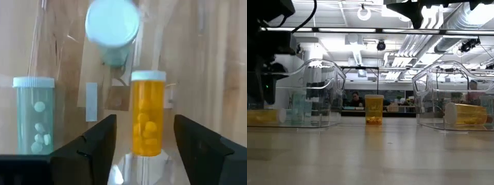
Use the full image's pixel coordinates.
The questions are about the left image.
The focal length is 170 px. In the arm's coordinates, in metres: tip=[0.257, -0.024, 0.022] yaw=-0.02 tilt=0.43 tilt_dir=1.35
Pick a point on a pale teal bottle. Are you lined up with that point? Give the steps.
Pale teal bottle: pixel (34, 115)
Going straight down, the gripper lands at: (140, 118)
Gap right in the picture ≈ -0.086 m
Gap up in the picture ≈ 0.004 m
Picture right, in the arm's axes = (cos(yaw), sin(yaw)) = (cos(-0.02), sin(-0.02)) = (1.000, -0.020)
Picture up, in the arm's axes = (-sin(yaw), cos(yaw)) = (0.020, 1.000)
Move = gap right × picture right + gap up × picture up = -0.086 × (1.000, -0.020) + 0.004 × (0.020, 1.000) = (-0.086, 0.006) m
New position = tip + move = (0.257, -0.024) + (-0.086, 0.006) = (0.171, -0.018) m
Length of the move = √((-0.086)² + 0.006²) = 0.086 m
Lined up (within 0.02 m)? 0.086 ≥ 0.02, so no
